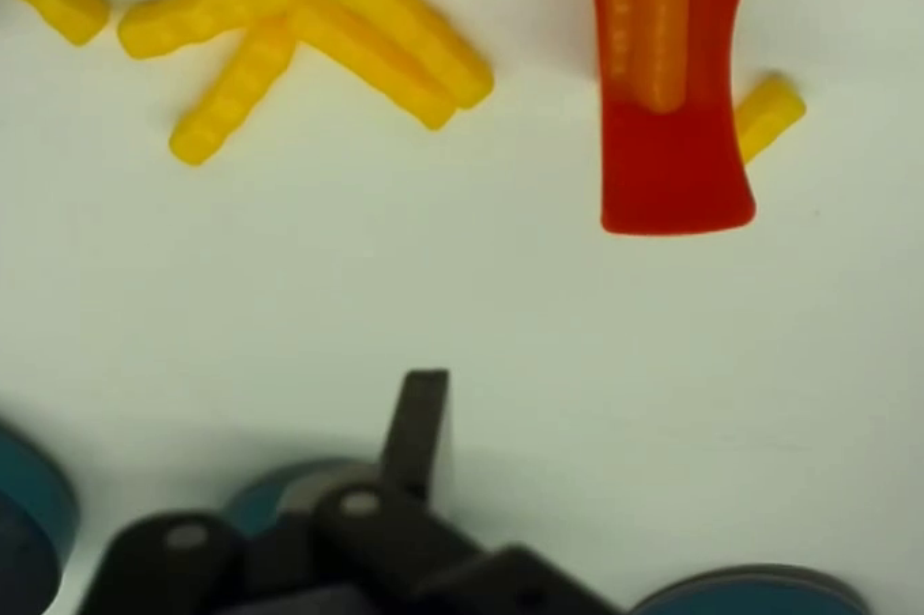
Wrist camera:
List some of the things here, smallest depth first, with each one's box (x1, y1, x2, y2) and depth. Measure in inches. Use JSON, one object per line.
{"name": "yellow toy french fry", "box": [170, 20, 297, 166], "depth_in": 10.8}
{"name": "yellow toy french fry", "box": [735, 75, 807, 163], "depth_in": 11.4}

